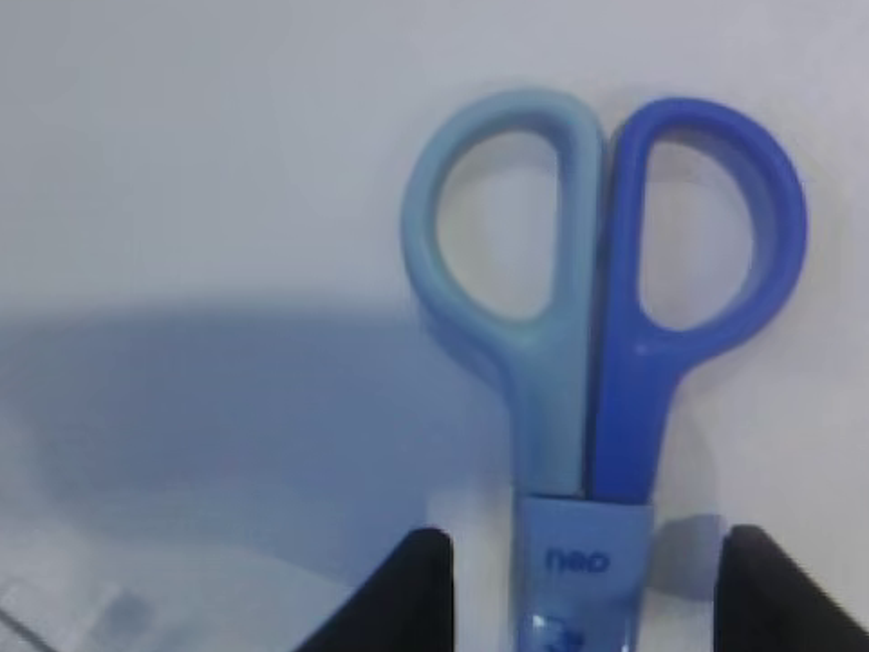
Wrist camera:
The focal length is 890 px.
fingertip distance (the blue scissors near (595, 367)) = 0.034 meters
